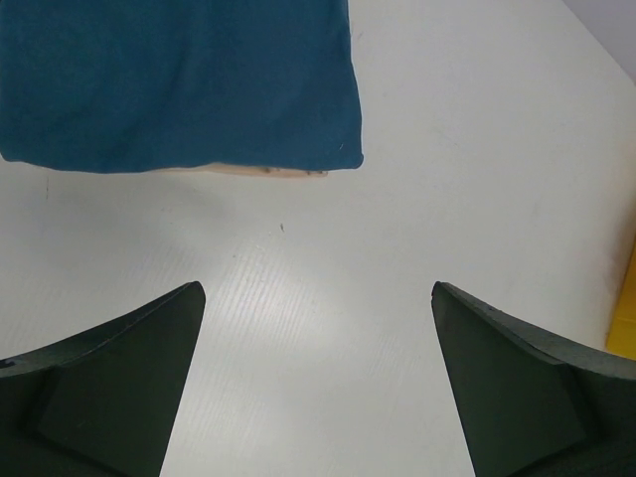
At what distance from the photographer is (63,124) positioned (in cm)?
23.4

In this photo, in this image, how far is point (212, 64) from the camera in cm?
27.0

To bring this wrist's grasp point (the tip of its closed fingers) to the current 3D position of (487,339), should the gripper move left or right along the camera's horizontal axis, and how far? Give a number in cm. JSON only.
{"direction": "right", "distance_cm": 4.5}

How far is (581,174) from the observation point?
52.6 centimetres

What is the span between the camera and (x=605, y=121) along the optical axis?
1.777 feet

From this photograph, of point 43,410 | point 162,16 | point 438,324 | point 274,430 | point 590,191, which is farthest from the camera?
point 590,191

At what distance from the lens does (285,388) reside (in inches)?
14.45

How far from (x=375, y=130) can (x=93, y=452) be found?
366 mm

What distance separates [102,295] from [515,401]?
30.4cm

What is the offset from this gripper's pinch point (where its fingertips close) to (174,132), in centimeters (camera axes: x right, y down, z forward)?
(-9.8, -9.3, 11.5)

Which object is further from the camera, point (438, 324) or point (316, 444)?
point (316, 444)

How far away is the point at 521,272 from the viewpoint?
0.486m

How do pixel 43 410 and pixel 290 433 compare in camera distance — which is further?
pixel 290 433

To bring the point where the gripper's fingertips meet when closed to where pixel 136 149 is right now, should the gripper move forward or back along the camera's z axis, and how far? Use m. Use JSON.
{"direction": "forward", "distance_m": 0.107}

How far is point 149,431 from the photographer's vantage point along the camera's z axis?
0.104 metres

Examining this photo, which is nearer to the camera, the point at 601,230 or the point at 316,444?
the point at 316,444

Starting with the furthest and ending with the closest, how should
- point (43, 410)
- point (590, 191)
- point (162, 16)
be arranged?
point (590, 191)
point (162, 16)
point (43, 410)

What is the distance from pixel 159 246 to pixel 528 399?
0.295m

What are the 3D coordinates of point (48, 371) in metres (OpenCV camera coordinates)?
(-0.047, 0.022, 0.067)

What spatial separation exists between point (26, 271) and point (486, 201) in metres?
0.452

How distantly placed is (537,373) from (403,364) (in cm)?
36.1

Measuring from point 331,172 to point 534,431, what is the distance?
1.042 feet

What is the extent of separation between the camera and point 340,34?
31.0 centimetres

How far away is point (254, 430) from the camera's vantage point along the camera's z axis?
357 mm

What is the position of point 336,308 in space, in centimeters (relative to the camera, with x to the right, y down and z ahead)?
(1.6, 6.3, 38.4)

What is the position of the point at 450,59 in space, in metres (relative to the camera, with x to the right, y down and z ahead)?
(0.145, -0.205, 0.428)

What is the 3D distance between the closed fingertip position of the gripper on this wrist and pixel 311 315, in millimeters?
230
